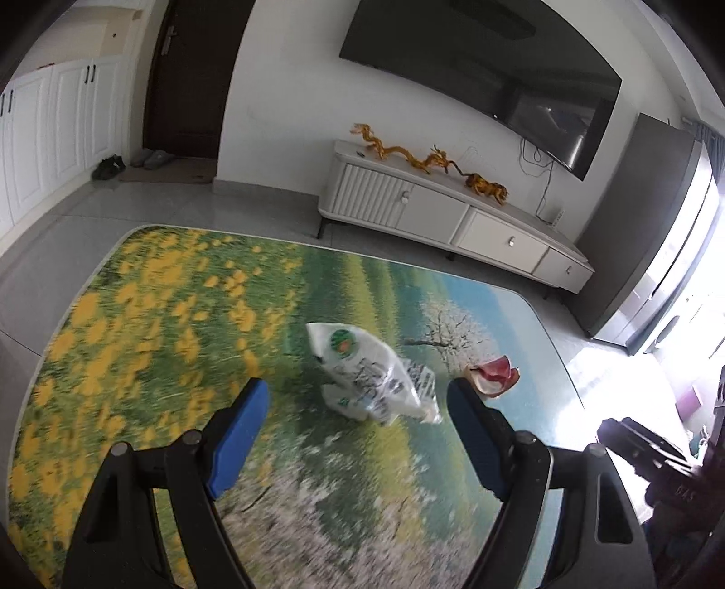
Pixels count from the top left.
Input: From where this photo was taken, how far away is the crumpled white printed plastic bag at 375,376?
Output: Roughly 16.6cm from the viewpoint.
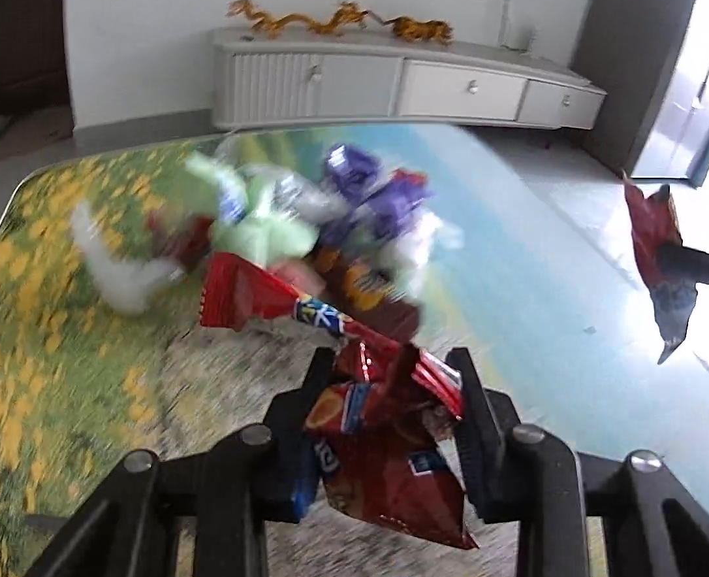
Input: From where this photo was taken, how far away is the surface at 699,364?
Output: Roughly 25.5cm from the viewpoint.
